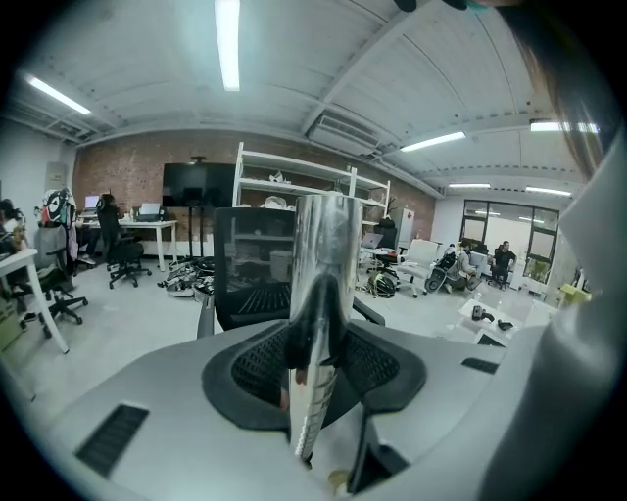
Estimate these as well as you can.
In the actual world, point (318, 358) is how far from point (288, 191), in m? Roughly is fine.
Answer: 3.00 m.
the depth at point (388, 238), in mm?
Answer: 2997 mm.
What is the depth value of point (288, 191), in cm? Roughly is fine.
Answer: 280 cm.
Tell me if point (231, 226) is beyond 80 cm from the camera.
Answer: Nope.
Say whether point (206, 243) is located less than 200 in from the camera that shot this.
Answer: Yep.
